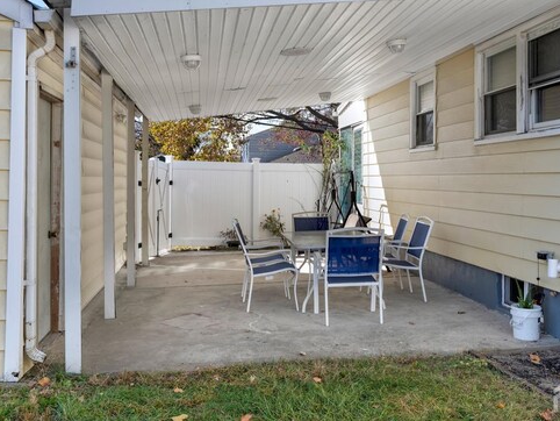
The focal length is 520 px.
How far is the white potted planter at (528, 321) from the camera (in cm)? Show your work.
Endpoints: (535, 304), (535, 341)
Physical size ~ 29.1 cm
Apparent size = 341 - 304 = 37 px
Distance from the camera = focal length * physical size / apparent size = 520 * 29.1 / 37 = 409.0 cm
